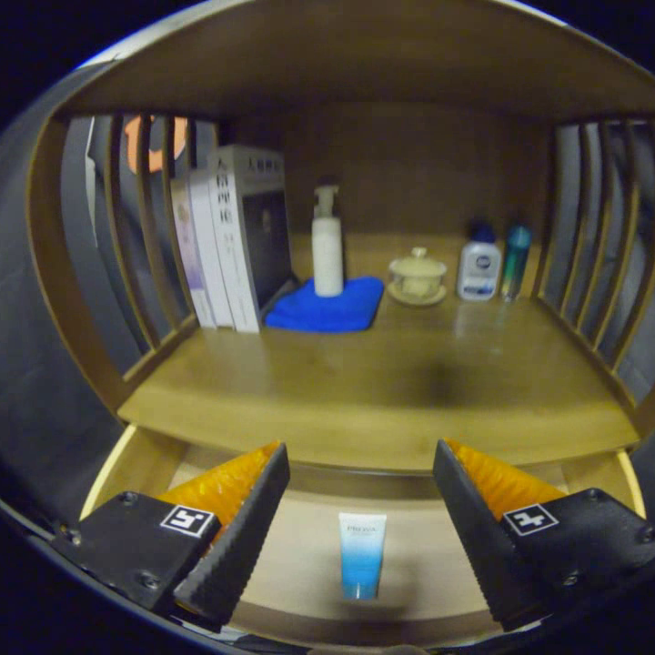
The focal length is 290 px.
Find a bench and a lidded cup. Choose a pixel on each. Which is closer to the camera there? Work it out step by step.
Bench: at (375, 401), depth ≈ 25.1 cm
Lidded cup: at (417, 276), depth ≈ 38.8 cm
Depths: 25.1 < 38.8
Closer to the camera: bench
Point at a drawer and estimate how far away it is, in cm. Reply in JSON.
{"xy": [139, 459], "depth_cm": 21.0}
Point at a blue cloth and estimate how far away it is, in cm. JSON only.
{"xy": [325, 307], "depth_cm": 38.7}
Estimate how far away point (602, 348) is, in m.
0.266
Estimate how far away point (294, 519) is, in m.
0.238
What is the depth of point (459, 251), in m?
0.434
